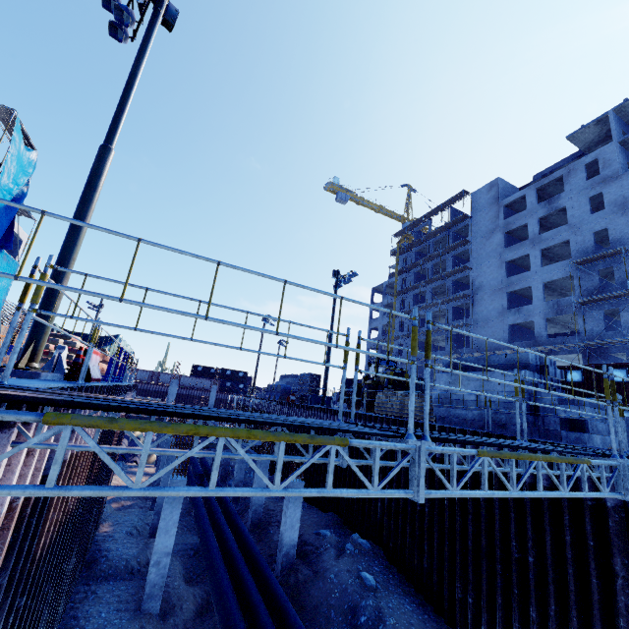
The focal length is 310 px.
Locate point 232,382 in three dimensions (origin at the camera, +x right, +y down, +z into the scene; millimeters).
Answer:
(-17939, 14932, 68750)

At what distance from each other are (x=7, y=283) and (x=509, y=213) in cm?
5383

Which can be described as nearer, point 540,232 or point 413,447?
point 413,447

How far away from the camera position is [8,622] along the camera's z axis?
4.41 meters

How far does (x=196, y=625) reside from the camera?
1157cm

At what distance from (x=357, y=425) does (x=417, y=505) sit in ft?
38.0

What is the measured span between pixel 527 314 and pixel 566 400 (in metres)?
29.3

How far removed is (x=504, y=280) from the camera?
3816 centimetres

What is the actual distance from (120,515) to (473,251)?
46330 mm

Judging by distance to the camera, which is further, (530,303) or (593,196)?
(530,303)

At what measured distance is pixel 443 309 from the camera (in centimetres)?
4569

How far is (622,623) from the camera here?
7.12 m

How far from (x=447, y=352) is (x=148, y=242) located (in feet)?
150

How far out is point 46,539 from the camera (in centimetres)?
546

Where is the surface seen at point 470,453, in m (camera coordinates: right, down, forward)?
(1.74, 1.55, 3.51)

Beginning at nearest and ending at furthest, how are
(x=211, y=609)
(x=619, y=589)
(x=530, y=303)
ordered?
(x=619, y=589) < (x=211, y=609) < (x=530, y=303)

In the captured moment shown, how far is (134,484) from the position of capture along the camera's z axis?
216cm

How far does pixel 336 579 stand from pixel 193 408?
1324 cm

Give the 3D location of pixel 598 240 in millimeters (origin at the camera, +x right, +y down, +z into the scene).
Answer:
(29723, -7779, 32969)

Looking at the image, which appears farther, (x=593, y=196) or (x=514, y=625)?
(x=593, y=196)

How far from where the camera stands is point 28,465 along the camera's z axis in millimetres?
3697

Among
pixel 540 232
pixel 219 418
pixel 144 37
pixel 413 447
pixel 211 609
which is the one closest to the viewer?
pixel 219 418

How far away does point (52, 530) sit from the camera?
5859mm
